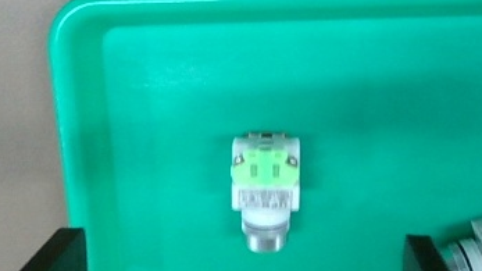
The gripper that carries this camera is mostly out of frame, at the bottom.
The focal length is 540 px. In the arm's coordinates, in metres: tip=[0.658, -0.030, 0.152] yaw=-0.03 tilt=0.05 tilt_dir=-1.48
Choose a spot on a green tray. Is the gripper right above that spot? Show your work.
Green tray: at (443, 104)
Where the gripper would land: (259, 142)
Error right in the picture ≈ 0.108 m
Error up in the picture ≈ 0.014 m
Picture right, in the arm's axes = (cos(yaw), sin(yaw)) = (cos(-0.03), sin(-0.03)) = (1.000, -0.030)
Picture up, in the arm's axes = (-sin(yaw), cos(yaw)) = (0.030, 1.000)
Move = error right · picture right + error up · picture up = 0.108 · (1.000, -0.030) + 0.014 · (0.030, 1.000) = (0.108, 0.011) m
Goal = tip + move = (0.658, -0.030) + (0.108, 0.011) = (0.766, -0.019) m
Distance to move = √(0.108² + 0.011²) = 0.109 m
Lined up (within 0.02 m)? 0.109 ≥ 0.02, so no
